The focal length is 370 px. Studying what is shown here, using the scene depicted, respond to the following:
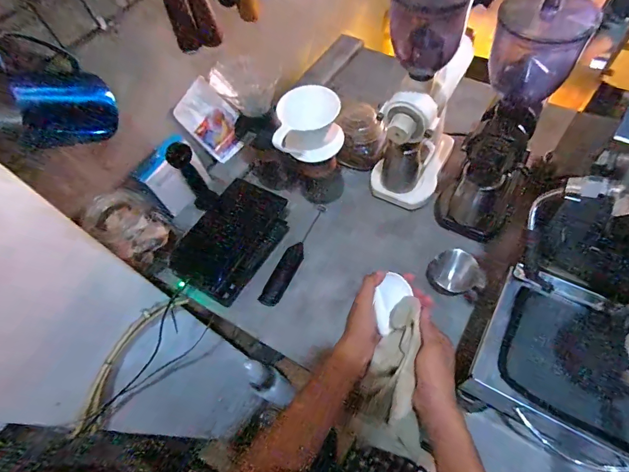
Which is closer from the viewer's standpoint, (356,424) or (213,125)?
(356,424)

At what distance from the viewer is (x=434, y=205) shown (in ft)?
2.301

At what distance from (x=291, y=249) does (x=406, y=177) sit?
24.8 cm

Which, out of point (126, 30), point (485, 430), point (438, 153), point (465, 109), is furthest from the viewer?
point (465, 109)

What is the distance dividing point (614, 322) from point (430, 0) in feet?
1.420

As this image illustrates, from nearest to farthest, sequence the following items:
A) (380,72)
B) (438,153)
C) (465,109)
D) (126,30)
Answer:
(126,30)
(438,153)
(465,109)
(380,72)

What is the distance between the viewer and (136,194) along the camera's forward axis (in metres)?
0.692

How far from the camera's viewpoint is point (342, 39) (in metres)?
0.982

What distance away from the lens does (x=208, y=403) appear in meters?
0.907

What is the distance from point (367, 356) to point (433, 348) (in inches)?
3.84

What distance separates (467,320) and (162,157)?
601 mm

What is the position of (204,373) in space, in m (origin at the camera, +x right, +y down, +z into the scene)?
(-0.260, 0.336, 0.905)

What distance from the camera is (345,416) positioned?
48.7 cm

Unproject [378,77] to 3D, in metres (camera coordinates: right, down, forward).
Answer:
(0.165, -0.394, 0.924)

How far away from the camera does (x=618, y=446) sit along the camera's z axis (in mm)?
319

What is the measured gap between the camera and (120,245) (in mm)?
636

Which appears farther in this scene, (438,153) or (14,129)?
(438,153)

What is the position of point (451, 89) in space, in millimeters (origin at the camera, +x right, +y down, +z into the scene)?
(232, -244, 608)

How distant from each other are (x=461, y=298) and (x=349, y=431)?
276mm

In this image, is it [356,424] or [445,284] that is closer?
[356,424]

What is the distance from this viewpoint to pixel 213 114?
2.508 ft

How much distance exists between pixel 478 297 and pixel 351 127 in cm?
40.5

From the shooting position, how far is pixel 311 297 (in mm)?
650
